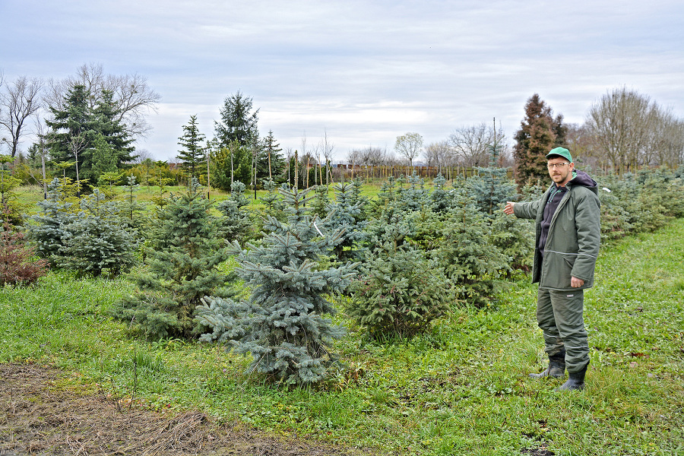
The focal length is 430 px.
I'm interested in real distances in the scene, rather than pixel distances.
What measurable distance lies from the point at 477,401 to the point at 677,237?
40.3 feet

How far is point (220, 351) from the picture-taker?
18.5 ft

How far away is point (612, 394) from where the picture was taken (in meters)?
3.93

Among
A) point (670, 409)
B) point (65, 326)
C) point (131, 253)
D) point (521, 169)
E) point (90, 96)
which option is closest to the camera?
point (670, 409)

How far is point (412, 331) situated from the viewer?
5805 millimetres

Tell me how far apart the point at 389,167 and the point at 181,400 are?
111 ft

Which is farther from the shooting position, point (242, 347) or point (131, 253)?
point (131, 253)

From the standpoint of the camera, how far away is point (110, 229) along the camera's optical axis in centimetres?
880

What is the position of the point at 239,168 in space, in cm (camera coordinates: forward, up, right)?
(2547, 351, -606)

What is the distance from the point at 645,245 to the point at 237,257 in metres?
12.0

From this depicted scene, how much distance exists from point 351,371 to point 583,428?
2.24 meters

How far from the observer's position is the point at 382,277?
5.62 metres

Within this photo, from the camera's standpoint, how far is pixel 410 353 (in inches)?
210

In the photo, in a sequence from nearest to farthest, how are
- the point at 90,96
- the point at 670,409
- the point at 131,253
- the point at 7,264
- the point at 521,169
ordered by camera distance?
1. the point at 670,409
2. the point at 7,264
3. the point at 131,253
4. the point at 521,169
5. the point at 90,96

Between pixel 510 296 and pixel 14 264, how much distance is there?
28.3 feet

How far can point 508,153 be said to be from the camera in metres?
47.8

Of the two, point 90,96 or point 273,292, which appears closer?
point 273,292

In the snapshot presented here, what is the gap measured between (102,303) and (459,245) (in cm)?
587

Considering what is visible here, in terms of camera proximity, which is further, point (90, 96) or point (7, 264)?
point (90, 96)

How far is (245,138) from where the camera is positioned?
3781 centimetres

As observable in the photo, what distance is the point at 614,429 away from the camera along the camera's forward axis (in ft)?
11.4

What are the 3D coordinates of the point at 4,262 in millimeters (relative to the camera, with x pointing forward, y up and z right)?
(7324, -585, -5712)

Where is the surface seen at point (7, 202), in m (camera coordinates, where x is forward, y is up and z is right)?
(9.62, 0.57, -7.43)
